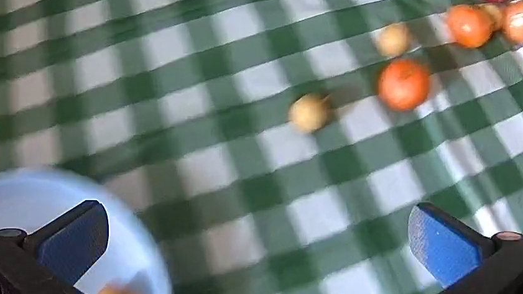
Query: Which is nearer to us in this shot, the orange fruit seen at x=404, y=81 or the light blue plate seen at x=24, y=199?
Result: The light blue plate
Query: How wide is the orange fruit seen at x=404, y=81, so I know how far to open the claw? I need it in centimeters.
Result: About 4.0 cm
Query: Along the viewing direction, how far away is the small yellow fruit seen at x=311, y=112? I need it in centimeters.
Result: About 32.7 cm
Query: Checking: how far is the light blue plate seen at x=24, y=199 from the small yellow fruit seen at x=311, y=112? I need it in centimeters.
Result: About 21.2 cm
